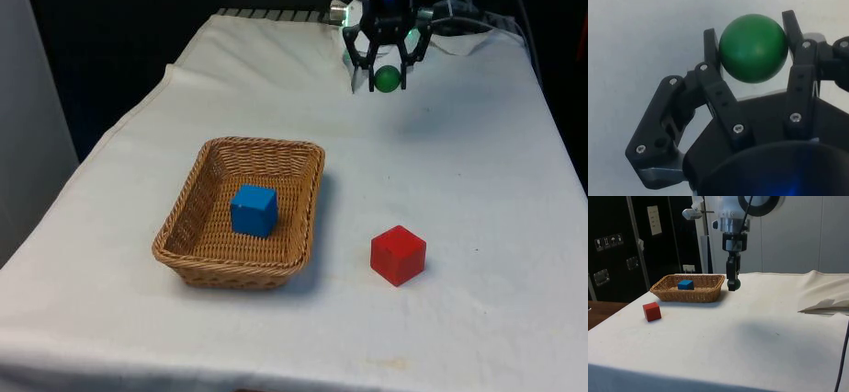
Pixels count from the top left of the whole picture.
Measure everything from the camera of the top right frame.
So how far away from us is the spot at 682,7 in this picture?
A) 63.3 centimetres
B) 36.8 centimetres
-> B
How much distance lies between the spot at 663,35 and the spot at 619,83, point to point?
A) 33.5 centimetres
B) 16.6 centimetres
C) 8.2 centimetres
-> C
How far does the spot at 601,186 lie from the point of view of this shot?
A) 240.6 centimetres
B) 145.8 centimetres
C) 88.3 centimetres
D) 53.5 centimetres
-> D
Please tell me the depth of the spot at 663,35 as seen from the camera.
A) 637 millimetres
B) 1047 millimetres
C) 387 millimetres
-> C
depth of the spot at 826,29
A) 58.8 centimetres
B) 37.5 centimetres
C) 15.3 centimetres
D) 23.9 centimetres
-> B
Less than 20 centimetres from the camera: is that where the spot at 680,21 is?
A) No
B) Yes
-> A
